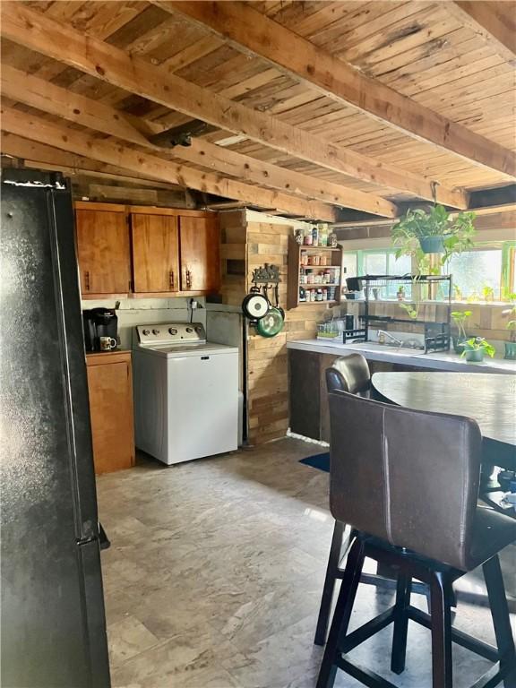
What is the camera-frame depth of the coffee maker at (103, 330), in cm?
423.0
